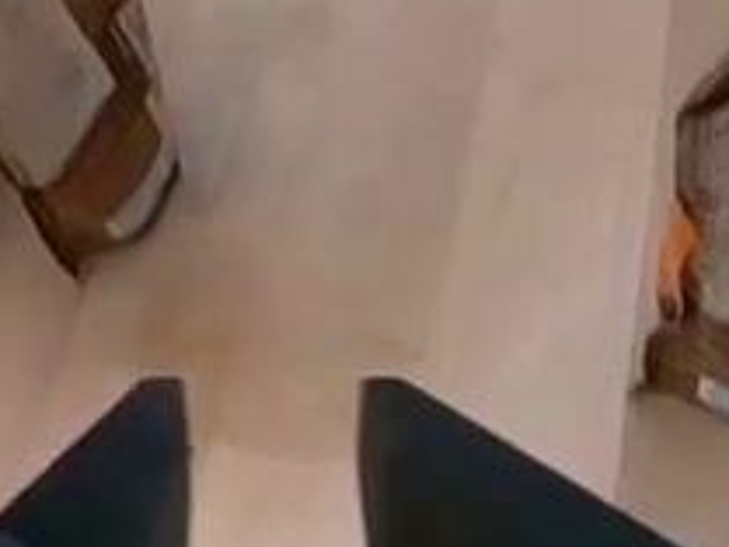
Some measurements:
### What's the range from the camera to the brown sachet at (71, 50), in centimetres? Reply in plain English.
The distance between the lens and the brown sachet at (71, 50) is 26.4 centimeters.

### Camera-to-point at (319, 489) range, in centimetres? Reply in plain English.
The estimated depth of the point at (319, 489) from the camera is 26.9 centimeters.

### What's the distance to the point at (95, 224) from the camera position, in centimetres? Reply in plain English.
As far as I can tell, the point at (95, 224) is 29.3 centimeters from the camera.

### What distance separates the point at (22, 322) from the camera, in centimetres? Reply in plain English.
The depth of the point at (22, 322) is 30.1 centimeters.

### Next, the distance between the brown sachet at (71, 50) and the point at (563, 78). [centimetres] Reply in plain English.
The Euclidean distance from the brown sachet at (71, 50) to the point at (563, 78) measures 13.7 centimeters.

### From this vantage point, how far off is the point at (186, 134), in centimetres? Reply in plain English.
The camera sees the point at (186, 134) at a depth of 32.8 centimeters.

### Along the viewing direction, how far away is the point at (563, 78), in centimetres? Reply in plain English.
The range from the camera to the point at (563, 78) is 32.3 centimeters.

